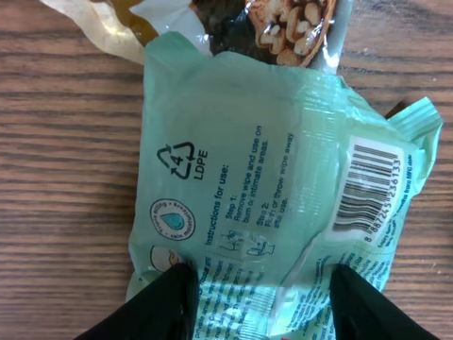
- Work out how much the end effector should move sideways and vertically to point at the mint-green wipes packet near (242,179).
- 0.4 cm left; 3.7 cm up
